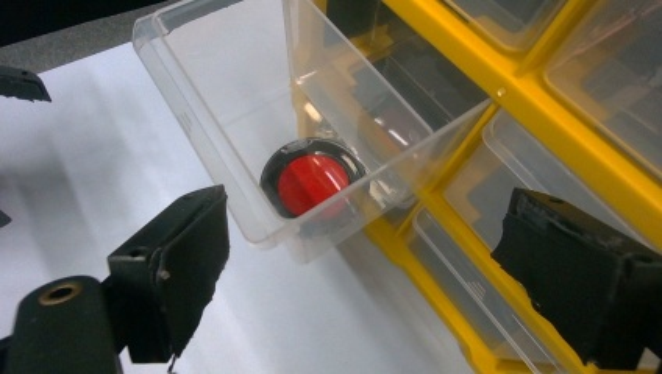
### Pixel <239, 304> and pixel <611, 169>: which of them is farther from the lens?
Pixel <239, 304>

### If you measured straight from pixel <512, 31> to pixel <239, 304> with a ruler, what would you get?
About 265mm

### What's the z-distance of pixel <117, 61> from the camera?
About 392mm

